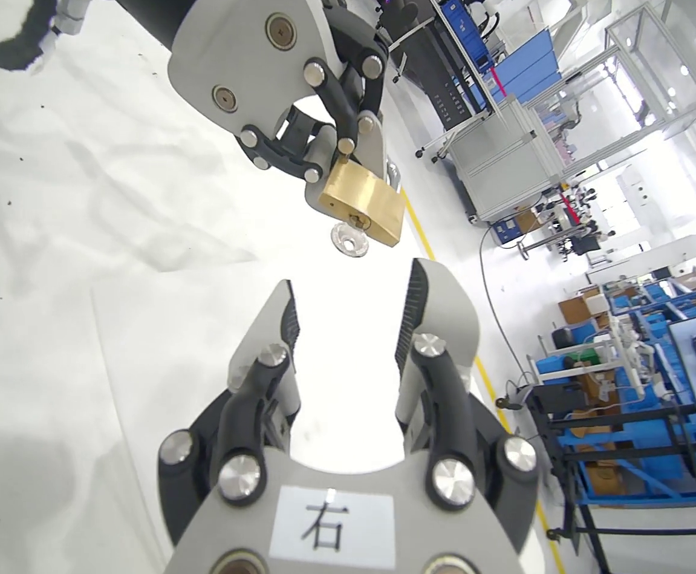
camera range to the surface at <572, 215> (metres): 3.92
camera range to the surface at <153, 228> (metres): 0.21
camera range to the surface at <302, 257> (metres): 0.30
